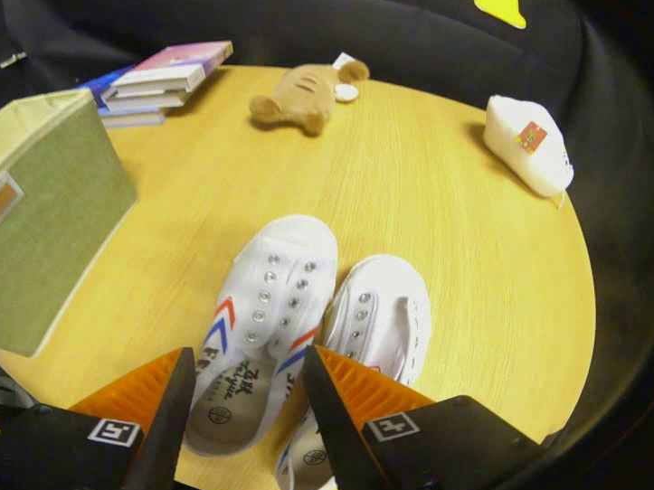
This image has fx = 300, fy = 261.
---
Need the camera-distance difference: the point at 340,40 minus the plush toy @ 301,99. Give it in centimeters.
15.5 centimetres
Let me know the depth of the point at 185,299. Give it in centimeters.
24.0 centimetres
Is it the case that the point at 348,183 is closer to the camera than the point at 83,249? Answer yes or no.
no
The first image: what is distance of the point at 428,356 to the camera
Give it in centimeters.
23.6 centimetres
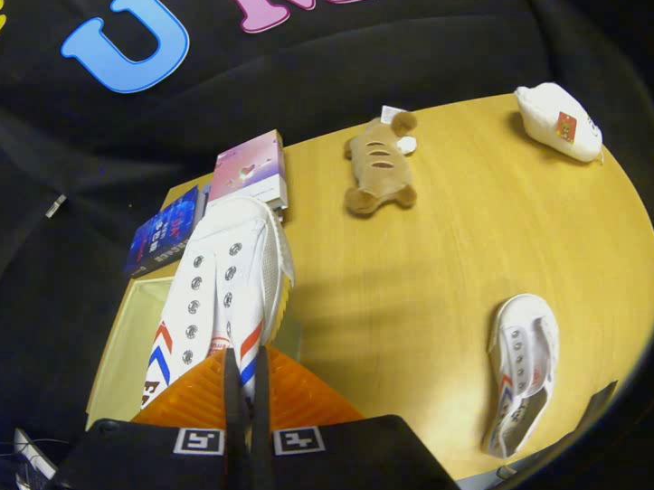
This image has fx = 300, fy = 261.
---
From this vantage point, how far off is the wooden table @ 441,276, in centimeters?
38.3 centimetres
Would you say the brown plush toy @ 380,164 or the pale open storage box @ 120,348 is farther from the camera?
the brown plush toy
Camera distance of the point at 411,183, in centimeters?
45.9 centimetres
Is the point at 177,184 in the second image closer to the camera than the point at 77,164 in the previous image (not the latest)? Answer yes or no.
no
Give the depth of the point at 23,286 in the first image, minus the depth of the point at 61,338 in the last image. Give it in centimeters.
-48.5 centimetres
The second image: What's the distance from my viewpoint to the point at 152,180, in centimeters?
82.9 centimetres
